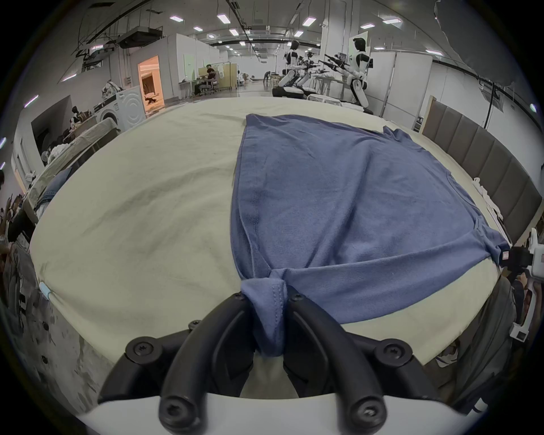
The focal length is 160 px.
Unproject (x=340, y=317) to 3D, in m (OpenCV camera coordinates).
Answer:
(0.045, 0.066, 0.088)

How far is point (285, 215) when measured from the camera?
15.6 centimetres

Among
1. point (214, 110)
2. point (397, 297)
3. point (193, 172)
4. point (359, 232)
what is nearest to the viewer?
point (397, 297)

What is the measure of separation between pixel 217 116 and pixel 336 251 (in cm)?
49.2

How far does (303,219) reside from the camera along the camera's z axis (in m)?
0.153

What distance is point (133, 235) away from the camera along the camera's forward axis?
13.1cm

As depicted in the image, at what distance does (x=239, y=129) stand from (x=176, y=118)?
366 millimetres

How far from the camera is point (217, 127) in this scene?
13.27 inches

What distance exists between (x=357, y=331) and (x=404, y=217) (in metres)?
0.153

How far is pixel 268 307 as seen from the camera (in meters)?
0.076

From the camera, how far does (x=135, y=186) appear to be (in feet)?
0.603

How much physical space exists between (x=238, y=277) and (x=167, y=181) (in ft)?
0.557

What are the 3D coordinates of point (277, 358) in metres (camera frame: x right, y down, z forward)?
(0.003, 0.085, 0.073)

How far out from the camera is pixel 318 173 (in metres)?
0.206

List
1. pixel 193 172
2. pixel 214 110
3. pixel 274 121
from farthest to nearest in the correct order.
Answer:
pixel 214 110
pixel 274 121
pixel 193 172

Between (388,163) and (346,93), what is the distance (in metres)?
4.918

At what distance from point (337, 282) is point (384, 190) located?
172 millimetres

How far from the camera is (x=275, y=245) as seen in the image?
13.4 centimetres

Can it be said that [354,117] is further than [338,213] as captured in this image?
Yes

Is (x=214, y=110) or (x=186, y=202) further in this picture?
(x=214, y=110)

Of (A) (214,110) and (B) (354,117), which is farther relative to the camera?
(B) (354,117)

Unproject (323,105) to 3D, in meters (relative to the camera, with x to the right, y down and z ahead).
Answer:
(0.272, -0.597, 0.693)

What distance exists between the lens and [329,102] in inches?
46.68
